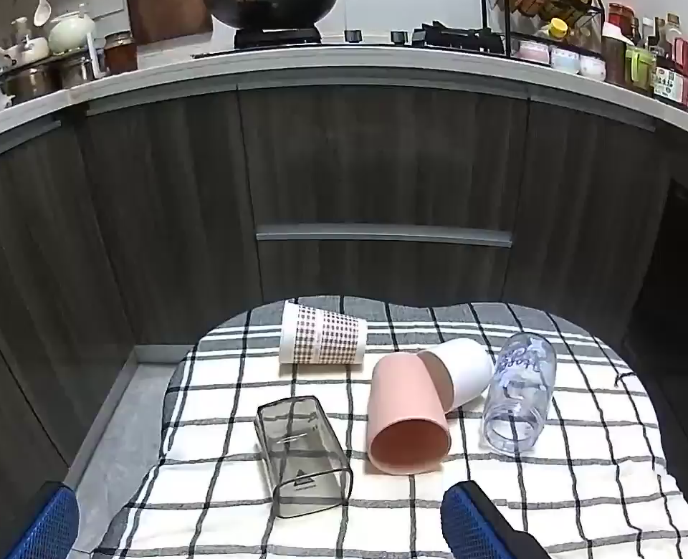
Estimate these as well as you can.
Distance of the surface at (507, 451) from the lens (millimetres)?
399 millimetres
Distance of the surface at (325, 25) from the lens (millimetres)?
1259 millimetres
Distance of the surface at (462, 132) from the lens (millimetres)?
878 millimetres
Distance of the surface at (419, 330) from the lens (millimetres)?
571 millimetres
Distance of the surface at (112, 46) from the lens (millimetres)?
1092 millimetres
